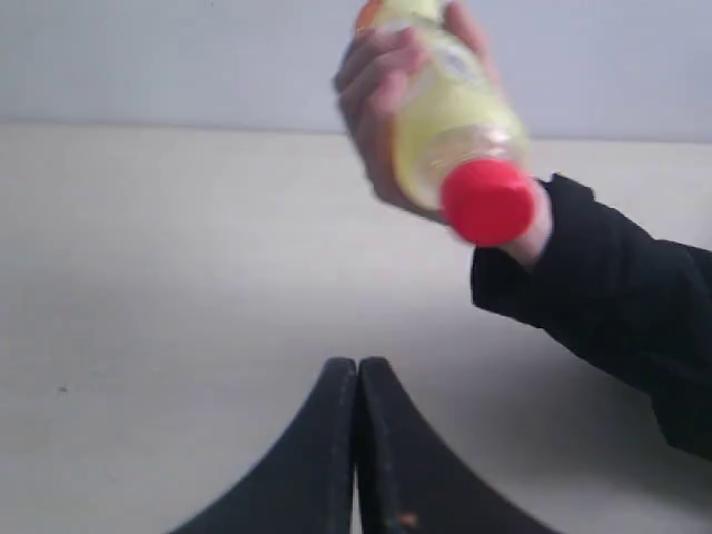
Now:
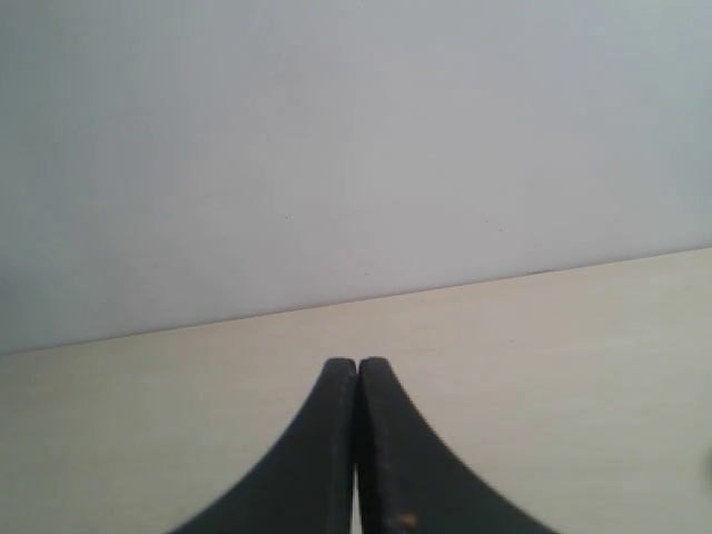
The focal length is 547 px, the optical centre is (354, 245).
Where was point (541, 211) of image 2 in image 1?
[527, 63]
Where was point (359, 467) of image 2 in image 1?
on the gripper
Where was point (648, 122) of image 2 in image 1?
out of view
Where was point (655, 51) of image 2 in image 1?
out of view
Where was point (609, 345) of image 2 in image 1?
hidden
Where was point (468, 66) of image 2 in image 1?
out of view
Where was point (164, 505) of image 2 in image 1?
[31, 346]
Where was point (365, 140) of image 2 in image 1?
out of view
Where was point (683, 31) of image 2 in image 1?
out of view
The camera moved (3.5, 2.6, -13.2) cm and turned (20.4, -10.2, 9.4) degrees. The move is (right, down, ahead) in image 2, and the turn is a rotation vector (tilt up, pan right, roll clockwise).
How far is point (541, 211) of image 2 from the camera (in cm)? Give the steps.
In image 1: (527, 63)
Lens distortion: small
Without the rotation = (527, 63) rotated by (-20.4, 10.2, -9.4) degrees = (610, 225)
Shift in x = 610 - 541 = 69 px
Pixels from centre = 610 - 354 = 256 px
Depth = (focal length * move right - pixels from centre * move ahead) / shift = (547 * 3.5 - 256 * (-13.2)) / 69 = (1914.5 - (-3379.2)) / 69 = 5293.7 / 69 = 76.7 cm
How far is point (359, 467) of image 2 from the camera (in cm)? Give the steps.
In image 1: it moves with the camera, so can't triangulate
Estimated depth ~ 10.3 cm
